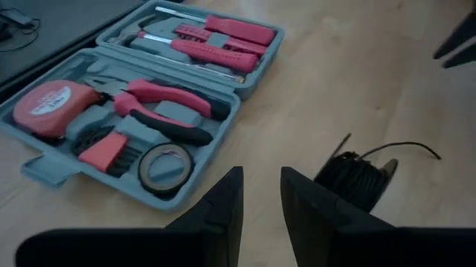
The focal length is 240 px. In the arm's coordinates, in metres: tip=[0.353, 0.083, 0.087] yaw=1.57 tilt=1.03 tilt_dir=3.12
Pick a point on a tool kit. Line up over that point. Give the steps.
Tool kit: at (124, 115)
Going straight down, the gripper lands at: (249, 237)
Error right in the picture ≈ -0.117 m
Error up in the picture ≈ 0.104 m
Picture right, in the arm's axes = (cos(yaw), sin(yaw)) = (cos(1.57), sin(1.57)) = (0.001, 1.000)
Picture up, in the arm's axes = (-sin(yaw), cos(yaw)) = (-1.000, 0.001)
Move = error right * picture right + error up * picture up = -0.117 * (0.001, 1.000) + 0.104 * (-1.000, 0.001) = (-0.104, -0.117) m
Target = tip + move = (0.353, 0.083) + (-0.104, -0.117) = (0.249, -0.034) m
Length of the move = sqrt((-0.104)^2 + (-0.117)^2) = 0.157 m
Lined up already (within 0.02 m)? 0.157 >= 0.02, so no
